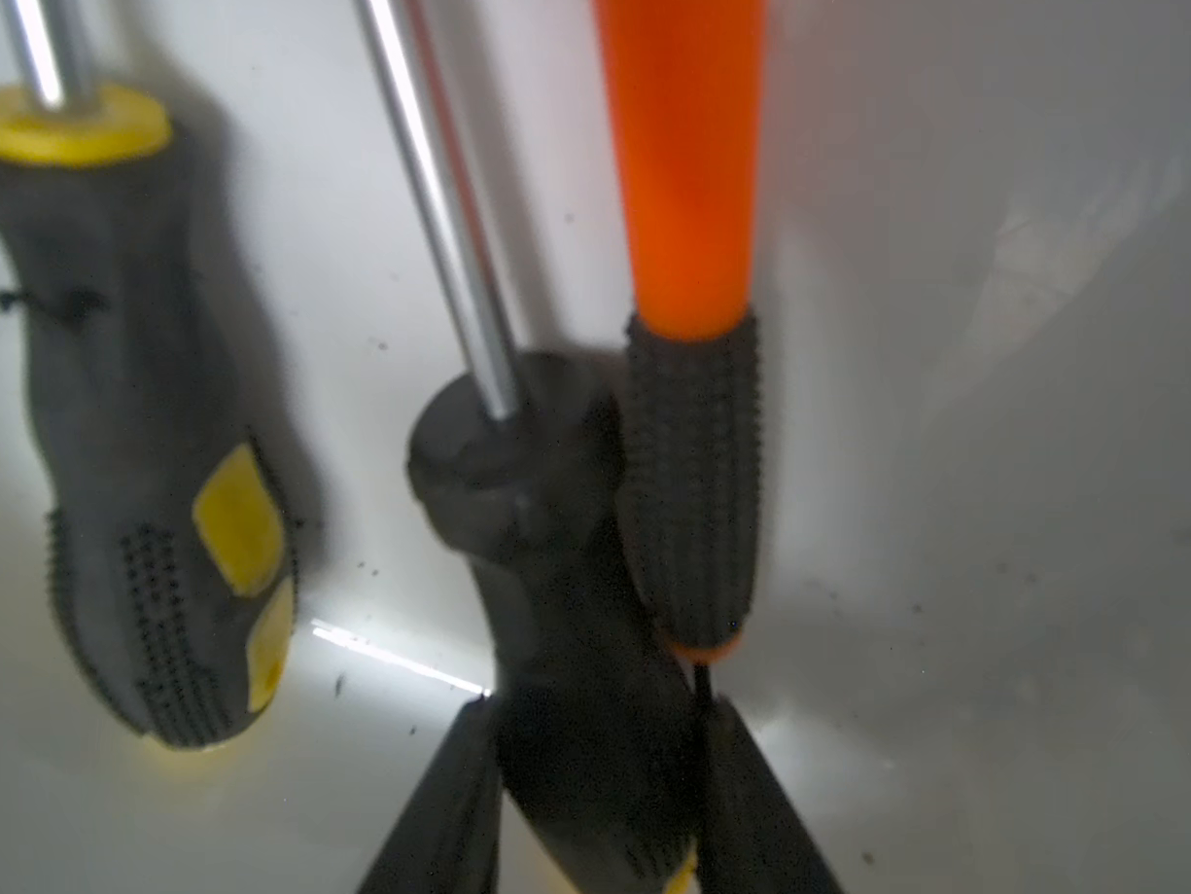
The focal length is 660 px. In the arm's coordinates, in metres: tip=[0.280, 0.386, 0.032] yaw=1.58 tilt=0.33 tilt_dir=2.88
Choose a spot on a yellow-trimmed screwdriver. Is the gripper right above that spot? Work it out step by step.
Yellow-trimmed screwdriver: pixel (133, 434)
Spot straight below the gripper: (599, 736)
Gap right in the picture: about -0.055 m
Gap up in the picture: about 0.046 m
Picture right, in the arm's axes = (cos(yaw), sin(yaw)) = (cos(1.58), sin(1.58)) = (-0.009, 1.000)
Picture up, in the arm's axes = (-sin(yaw), cos(yaw)) = (-1.000, -0.009)
Move = gap right * picture right + gap up * picture up = -0.055 * (-0.009, 1.000) + 0.046 * (-1.000, -0.009) = (-0.046, -0.055) m
Target = tip + move = (0.280, 0.386) + (-0.046, -0.055) = (0.234, 0.331) m
Distance to move = sqrt((-0.046)^2 + (-0.055)^2) = 0.072 m
Lined up (within 0.02 m)? 0.072 >= 0.02, so no
